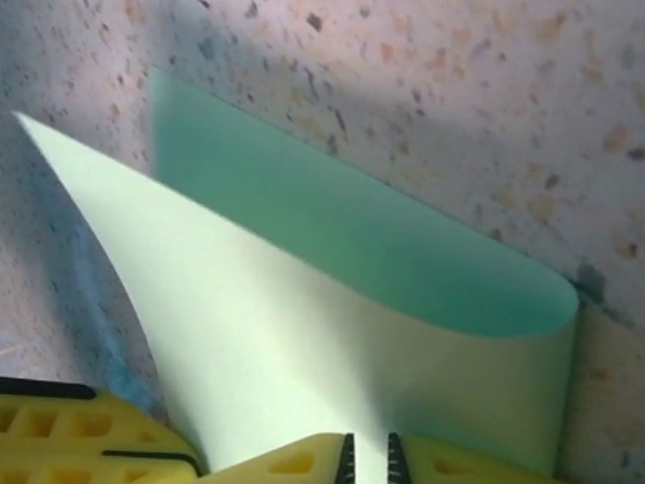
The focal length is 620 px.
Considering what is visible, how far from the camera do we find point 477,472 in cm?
7.4

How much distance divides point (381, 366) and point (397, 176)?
0.029m

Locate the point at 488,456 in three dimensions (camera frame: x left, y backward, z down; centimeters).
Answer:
(-2.2, -7.9, 2.8)

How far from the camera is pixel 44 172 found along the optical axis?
0.185m

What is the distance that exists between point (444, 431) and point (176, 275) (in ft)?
0.235

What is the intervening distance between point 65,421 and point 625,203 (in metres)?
0.148

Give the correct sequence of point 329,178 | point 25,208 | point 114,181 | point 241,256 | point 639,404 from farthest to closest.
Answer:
point 25,208 > point 114,181 > point 241,256 > point 329,178 > point 639,404

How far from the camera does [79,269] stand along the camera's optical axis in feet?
0.614

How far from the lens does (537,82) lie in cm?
6.1

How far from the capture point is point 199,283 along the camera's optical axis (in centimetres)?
12.8

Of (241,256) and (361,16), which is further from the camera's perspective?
(241,256)

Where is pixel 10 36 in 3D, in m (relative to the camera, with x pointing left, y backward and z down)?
(0.085, -0.171, -0.056)

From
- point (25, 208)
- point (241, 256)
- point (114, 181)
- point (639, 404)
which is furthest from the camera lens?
point (25, 208)

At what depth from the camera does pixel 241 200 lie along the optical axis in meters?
0.108

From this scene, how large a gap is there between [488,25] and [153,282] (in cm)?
10.5

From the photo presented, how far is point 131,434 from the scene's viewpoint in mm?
160

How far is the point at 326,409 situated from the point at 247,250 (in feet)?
0.101

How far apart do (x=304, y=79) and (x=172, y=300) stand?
72 mm

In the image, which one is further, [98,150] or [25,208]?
[25,208]

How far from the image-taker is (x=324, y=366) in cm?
10.3

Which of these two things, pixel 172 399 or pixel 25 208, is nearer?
pixel 172 399

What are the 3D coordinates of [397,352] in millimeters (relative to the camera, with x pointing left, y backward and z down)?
(-11, -87, 16)

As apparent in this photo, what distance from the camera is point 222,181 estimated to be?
0.364 feet
